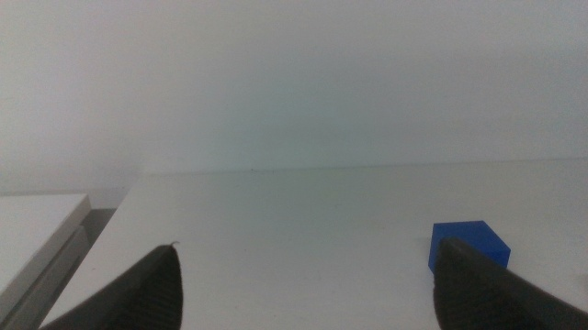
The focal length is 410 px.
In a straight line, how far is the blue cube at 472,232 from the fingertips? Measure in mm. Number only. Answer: 319
